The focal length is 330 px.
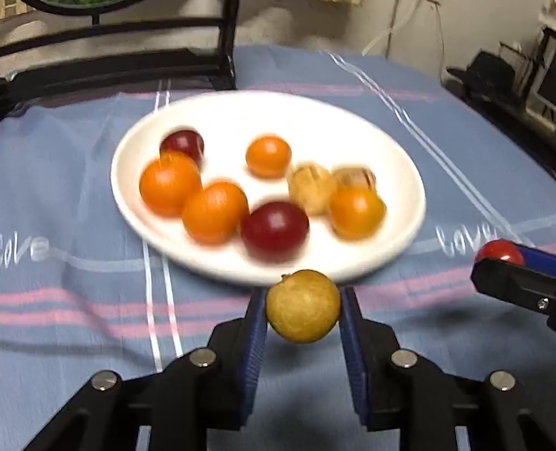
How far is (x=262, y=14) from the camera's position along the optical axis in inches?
35.82

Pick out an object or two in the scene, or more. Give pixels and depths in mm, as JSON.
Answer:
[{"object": "black stand", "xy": [103, 59], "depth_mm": 337}, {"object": "striped blue cloth", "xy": [34, 301], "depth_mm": 164}, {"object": "white plate", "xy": [388, 150], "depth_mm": 303}]

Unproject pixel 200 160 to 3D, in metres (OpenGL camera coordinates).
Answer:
(-0.065, 0.054, -0.267)

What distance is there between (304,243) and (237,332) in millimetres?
110

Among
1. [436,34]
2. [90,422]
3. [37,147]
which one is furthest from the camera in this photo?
[436,34]

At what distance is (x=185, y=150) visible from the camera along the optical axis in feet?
0.826

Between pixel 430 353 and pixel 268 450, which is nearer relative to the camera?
pixel 268 450

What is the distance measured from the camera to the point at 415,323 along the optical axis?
0.194m

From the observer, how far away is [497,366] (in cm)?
17.2

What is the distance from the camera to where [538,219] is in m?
0.288

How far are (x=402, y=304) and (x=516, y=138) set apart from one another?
3.519 ft

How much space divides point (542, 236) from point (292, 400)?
30.1 cm

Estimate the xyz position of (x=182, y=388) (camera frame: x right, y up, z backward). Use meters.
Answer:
(-0.023, -0.039, -0.070)

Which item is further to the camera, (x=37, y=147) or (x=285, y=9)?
(x=285, y=9)

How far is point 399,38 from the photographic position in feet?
3.405

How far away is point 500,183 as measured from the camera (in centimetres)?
32.8

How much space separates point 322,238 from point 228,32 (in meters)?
0.295

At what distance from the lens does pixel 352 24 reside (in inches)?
38.67
